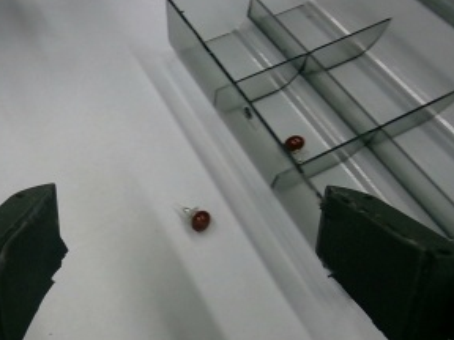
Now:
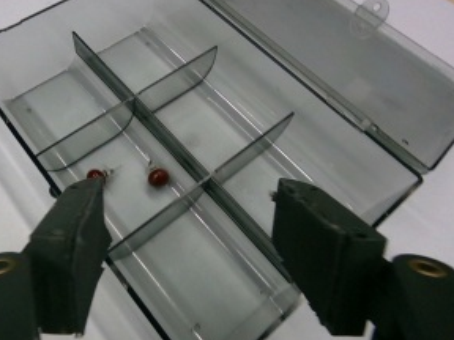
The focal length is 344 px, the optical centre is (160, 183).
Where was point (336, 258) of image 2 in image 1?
on the gripper
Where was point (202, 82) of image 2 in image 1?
[364, 54]
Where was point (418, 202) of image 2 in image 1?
out of view
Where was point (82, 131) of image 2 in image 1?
[260, 75]
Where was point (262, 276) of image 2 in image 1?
hidden
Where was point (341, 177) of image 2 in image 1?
out of view
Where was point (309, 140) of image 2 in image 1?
out of view
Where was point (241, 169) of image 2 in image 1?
[399, 135]
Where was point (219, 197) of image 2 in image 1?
[381, 152]
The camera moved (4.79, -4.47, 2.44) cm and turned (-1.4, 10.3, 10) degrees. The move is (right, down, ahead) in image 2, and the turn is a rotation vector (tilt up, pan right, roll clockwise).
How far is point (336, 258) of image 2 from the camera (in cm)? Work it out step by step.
In image 1: it moves with the camera, so can't triangulate
Depth by eye: about 6.7 cm
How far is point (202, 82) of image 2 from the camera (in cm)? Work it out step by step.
In image 1: (364, 54)
Lens distortion: small
Corrected for the turn = (364, 54) rotated by (1.4, -10.3, -10) degrees = (266, 29)
Disparity in x = 266 - 202 = 64 px
Pixels from centre = 266 - 160 = 106 px
Depth = (focal length * move right - pixels from centre * move ahead) / disparity = (344 * 4.79 - 106 * 2.44) / 64 = (1647.76 - 258.64) / 64 = 1389.12 / 64 = 21.7 cm
